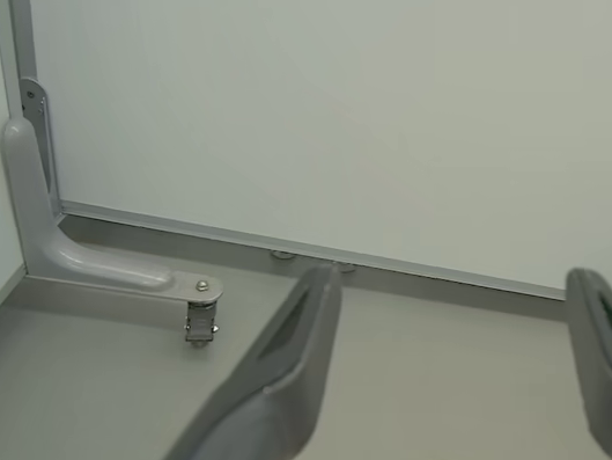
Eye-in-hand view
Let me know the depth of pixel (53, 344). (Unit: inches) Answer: 28.6 in
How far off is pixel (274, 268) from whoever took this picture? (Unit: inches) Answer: 34.5 in
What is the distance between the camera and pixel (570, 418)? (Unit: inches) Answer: 27.0 in
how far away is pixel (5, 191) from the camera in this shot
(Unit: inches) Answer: 25.2 in
